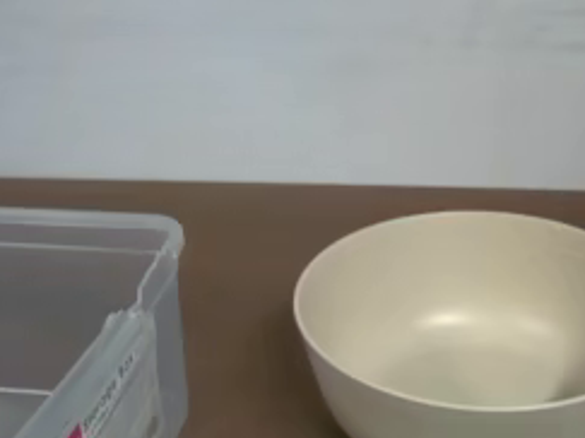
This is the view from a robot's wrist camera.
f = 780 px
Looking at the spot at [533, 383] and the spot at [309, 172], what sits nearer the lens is the spot at [533, 383].
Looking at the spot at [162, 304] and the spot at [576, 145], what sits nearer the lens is the spot at [162, 304].
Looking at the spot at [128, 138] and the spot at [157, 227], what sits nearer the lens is the spot at [157, 227].
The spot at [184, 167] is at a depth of 0.667 metres.
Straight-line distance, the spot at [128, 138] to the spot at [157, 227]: 0.332 metres.
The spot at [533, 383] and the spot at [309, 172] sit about 0.309 metres from each other.
